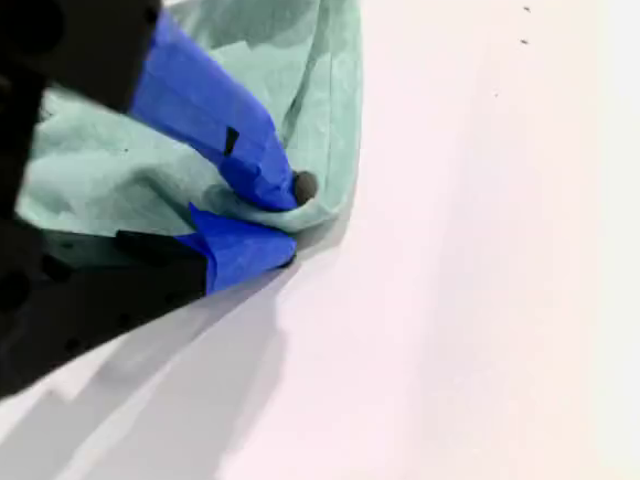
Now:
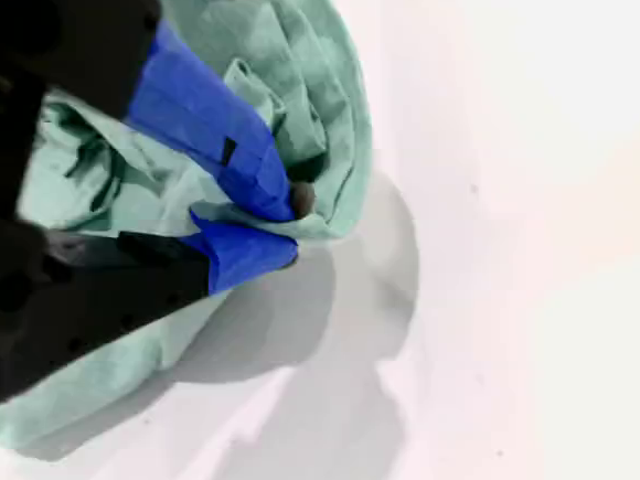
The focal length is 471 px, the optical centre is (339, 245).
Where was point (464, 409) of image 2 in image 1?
out of view
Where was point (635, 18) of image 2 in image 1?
out of view
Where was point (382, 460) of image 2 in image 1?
out of view
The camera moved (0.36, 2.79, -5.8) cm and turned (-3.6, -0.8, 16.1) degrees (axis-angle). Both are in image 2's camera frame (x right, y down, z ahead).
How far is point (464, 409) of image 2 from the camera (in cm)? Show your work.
In image 1: out of view, so can't triangulate
Depth by eye ≈ 15.1 cm
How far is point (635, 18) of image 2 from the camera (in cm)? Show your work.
In image 1: out of view, so can't triangulate
Depth by eye ≈ 17.5 cm
